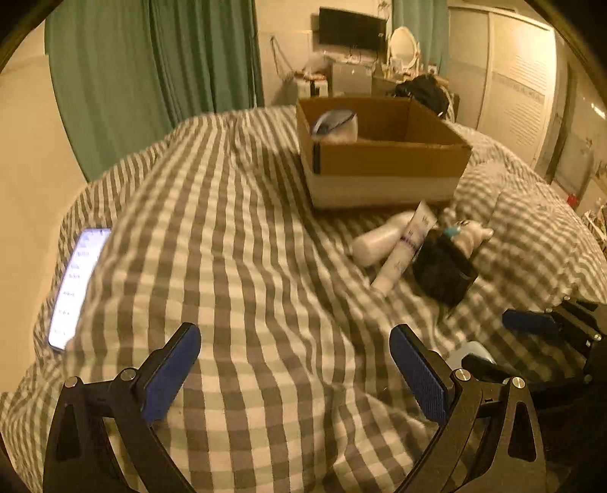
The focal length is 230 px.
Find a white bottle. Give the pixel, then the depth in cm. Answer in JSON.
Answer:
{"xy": [379, 239], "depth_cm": 22.6}

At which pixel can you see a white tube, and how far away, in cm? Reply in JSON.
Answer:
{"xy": [406, 247], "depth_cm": 21.6}

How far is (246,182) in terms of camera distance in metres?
0.272

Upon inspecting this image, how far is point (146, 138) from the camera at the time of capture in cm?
114.1

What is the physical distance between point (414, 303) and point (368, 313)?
2.28 inches

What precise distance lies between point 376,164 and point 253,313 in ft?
0.643

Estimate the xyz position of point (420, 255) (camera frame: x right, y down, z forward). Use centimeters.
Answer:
(13.3, -0.4, 21.9)

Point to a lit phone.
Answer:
[75,288]

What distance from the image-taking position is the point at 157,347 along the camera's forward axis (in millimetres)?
94

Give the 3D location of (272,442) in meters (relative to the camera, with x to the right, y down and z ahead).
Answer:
(-0.010, 0.086, 0.084)

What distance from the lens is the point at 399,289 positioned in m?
0.214

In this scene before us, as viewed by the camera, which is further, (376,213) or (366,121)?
(366,121)

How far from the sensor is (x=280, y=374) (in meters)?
0.113

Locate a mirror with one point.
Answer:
(402, 49)

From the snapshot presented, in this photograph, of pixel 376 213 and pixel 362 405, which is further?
pixel 376 213

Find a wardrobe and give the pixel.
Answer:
(512, 95)

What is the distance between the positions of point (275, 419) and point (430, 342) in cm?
14.6

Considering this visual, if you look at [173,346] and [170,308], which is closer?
[173,346]

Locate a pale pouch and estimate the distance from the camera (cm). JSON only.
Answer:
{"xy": [336, 125], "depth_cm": 21.0}

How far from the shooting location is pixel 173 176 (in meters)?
0.197

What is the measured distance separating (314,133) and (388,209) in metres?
0.140

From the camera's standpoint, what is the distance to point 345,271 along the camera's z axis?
8.97 inches

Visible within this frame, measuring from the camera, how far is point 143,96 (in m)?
1.059
